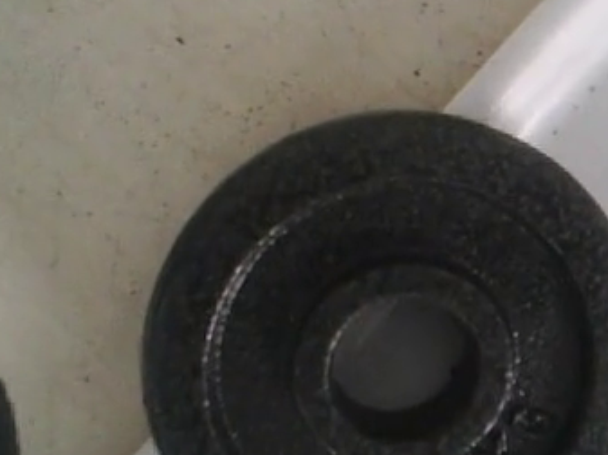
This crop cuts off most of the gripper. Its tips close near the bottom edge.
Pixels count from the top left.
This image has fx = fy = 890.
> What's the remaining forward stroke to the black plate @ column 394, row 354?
~0.051 meters
